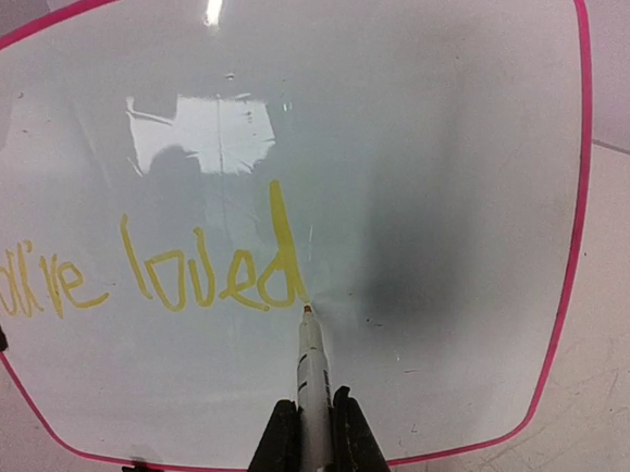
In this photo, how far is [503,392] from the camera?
7.70 inches

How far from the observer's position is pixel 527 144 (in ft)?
0.466

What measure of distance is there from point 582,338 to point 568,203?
0.609 feet

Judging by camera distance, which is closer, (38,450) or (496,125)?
(496,125)

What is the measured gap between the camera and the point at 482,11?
121 mm

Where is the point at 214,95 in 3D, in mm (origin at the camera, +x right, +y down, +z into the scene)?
(-39, -55, 135)

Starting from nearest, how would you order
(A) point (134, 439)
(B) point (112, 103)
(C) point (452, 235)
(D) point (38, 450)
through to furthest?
1. (B) point (112, 103)
2. (C) point (452, 235)
3. (A) point (134, 439)
4. (D) point (38, 450)

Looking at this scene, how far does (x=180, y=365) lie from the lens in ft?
0.601

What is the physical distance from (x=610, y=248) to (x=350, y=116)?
0.339m

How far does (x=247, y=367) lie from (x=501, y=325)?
133 millimetres

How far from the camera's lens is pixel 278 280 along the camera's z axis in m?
0.165

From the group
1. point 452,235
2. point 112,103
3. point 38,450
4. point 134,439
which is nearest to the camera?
point 112,103

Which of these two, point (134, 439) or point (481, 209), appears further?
point (134, 439)

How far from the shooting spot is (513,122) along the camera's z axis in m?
0.138

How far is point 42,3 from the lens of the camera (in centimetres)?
51.4

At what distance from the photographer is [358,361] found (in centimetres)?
18.2

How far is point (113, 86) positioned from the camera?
0.432 feet

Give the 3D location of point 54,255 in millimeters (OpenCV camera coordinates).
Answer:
(-133, 11, 160)

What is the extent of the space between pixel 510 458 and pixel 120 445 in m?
0.283

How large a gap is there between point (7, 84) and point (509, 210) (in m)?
0.245

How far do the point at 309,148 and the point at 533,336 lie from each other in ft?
0.520

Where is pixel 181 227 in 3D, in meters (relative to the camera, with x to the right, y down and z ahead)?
(-0.058, -0.003, 0.156)

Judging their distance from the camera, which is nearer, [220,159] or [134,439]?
[220,159]
